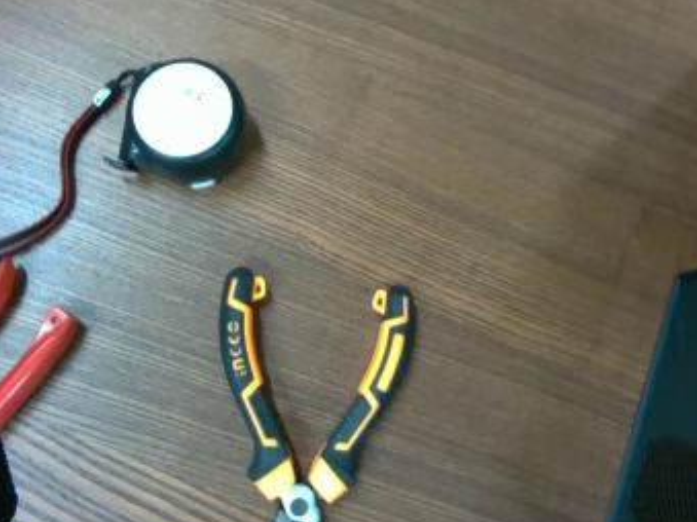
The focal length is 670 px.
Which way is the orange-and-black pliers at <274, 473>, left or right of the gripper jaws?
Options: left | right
left
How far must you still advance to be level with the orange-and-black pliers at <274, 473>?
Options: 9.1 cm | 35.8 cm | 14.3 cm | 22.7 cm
14.3 cm
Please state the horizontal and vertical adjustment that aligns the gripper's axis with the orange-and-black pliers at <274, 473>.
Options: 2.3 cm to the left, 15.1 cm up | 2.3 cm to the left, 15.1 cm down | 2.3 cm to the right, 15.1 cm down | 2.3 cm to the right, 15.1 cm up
2.3 cm to the left, 15.1 cm down
